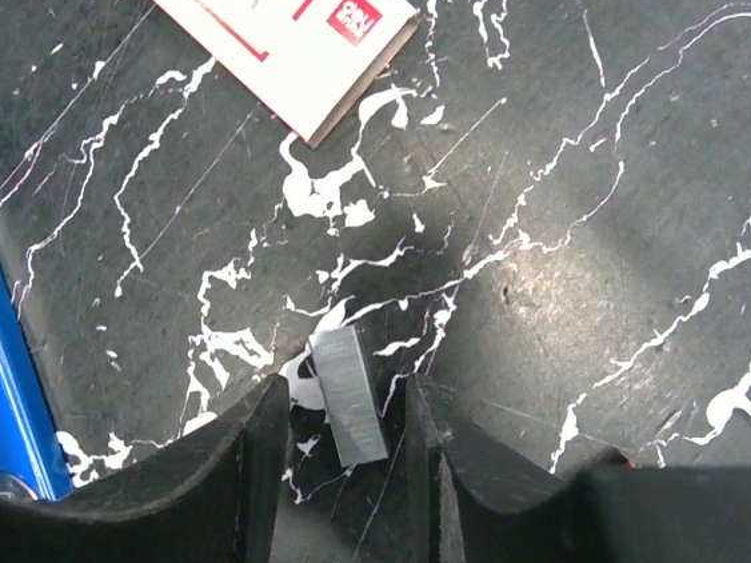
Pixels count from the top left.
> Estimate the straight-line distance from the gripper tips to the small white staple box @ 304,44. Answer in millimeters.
83 millimeters
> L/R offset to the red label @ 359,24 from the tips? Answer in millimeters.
right by 5 millimeters
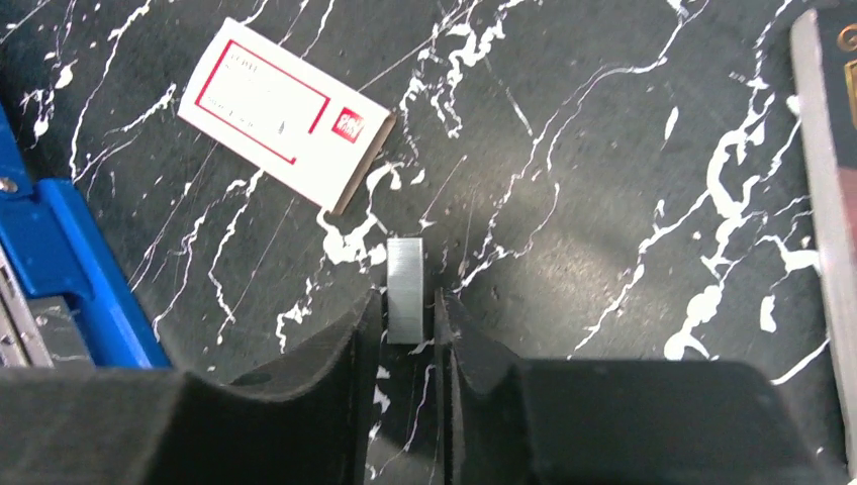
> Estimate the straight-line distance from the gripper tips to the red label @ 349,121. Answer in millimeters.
62 millimeters
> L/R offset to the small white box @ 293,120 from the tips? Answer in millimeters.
left by 38 millimeters
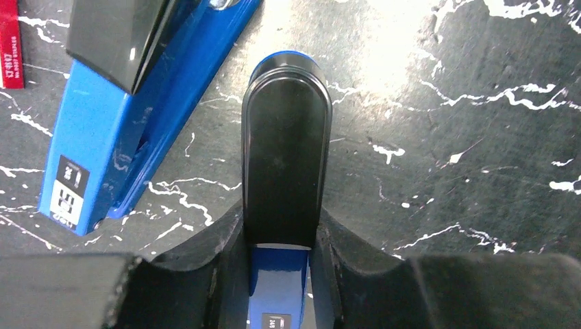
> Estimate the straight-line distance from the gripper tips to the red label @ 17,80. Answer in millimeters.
143 millimeters
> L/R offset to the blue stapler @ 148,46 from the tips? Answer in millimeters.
left by 38 millimeters
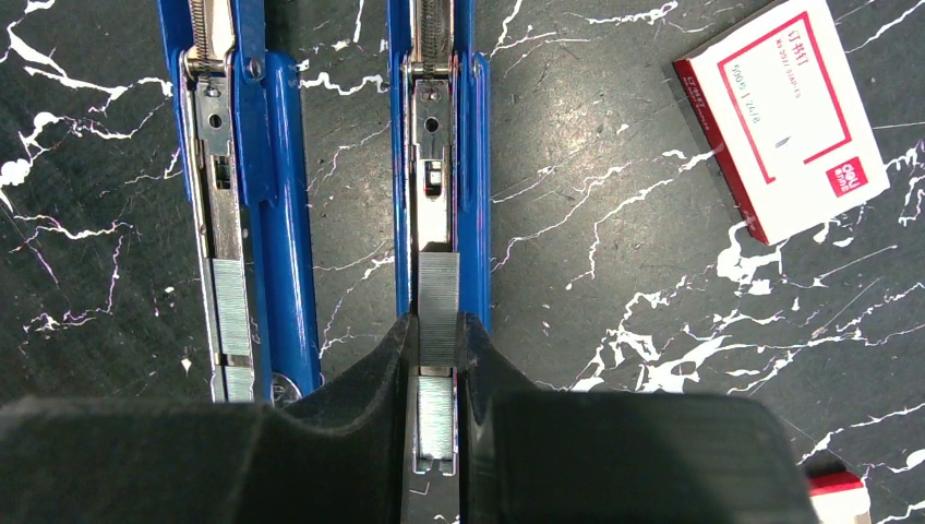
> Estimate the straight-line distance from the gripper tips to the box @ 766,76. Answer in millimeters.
124 millimeters
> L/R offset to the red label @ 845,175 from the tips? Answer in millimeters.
right by 129 millimeters
